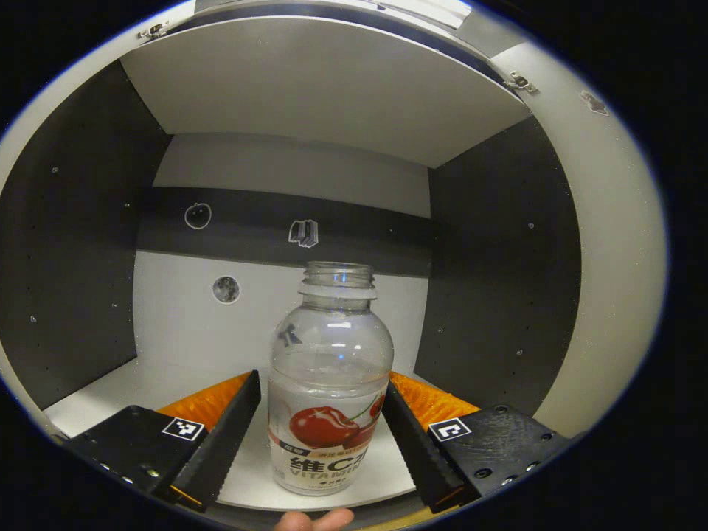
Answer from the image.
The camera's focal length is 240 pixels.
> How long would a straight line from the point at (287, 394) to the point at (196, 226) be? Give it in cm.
Approximately 29.0 centimetres
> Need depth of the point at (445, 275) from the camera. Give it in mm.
Approximately 345 millimetres
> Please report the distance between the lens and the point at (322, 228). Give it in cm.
Approximately 32.4 centimetres
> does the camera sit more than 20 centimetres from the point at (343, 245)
Yes
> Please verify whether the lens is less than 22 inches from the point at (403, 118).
Yes
